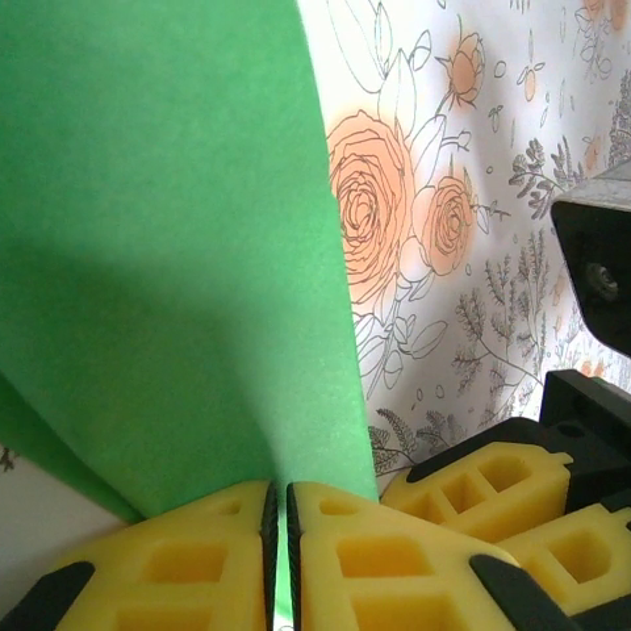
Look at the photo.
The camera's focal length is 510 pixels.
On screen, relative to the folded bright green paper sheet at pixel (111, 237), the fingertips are lower.
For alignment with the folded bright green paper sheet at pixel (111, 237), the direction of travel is left.
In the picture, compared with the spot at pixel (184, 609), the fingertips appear higher.
